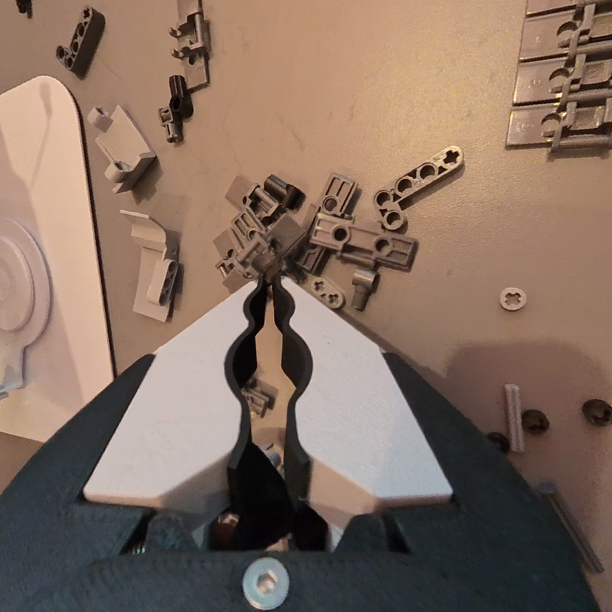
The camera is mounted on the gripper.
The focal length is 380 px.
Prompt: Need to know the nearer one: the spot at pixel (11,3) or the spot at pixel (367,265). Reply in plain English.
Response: Out of the spot at pixel (11,3) and the spot at pixel (367,265), closest to the camera is the spot at pixel (367,265).

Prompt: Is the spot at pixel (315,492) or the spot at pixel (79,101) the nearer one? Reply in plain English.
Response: Out of the spot at pixel (315,492) and the spot at pixel (79,101), closest to the camera is the spot at pixel (315,492).

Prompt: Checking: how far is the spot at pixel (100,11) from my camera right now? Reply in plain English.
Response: In this image, the depth of the spot at pixel (100,11) is roughly 18.6cm.

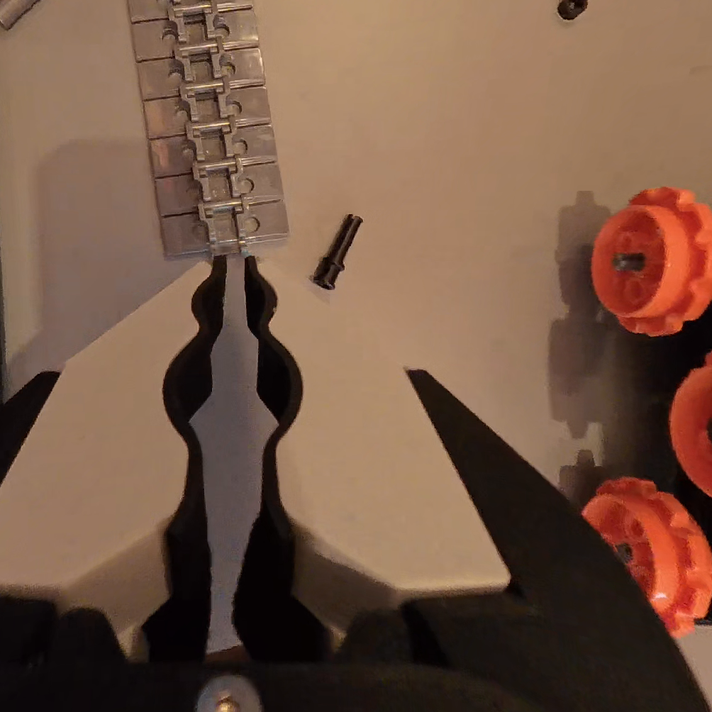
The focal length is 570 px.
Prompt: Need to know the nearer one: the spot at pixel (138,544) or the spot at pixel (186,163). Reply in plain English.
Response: Out of the spot at pixel (138,544) and the spot at pixel (186,163), closest to the camera is the spot at pixel (138,544).

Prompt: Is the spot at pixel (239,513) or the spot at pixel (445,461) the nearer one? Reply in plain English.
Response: Out of the spot at pixel (239,513) and the spot at pixel (445,461), closest to the camera is the spot at pixel (445,461).

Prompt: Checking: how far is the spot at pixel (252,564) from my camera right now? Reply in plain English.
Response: In this image, the depth of the spot at pixel (252,564) is roughly 17.4cm.

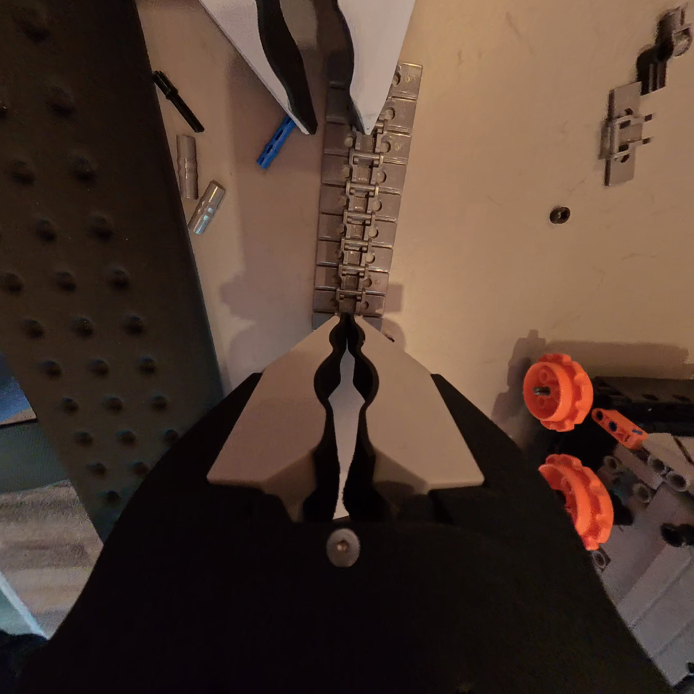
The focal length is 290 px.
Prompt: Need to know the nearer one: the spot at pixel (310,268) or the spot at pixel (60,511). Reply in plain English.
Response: Out of the spot at pixel (310,268) and the spot at pixel (60,511), closest to the camera is the spot at pixel (310,268).

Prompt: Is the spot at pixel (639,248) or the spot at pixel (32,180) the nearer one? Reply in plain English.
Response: Out of the spot at pixel (639,248) and the spot at pixel (32,180), closest to the camera is the spot at pixel (32,180).

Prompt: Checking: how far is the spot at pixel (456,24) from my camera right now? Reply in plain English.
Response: In this image, the depth of the spot at pixel (456,24) is roughly 11.8cm.

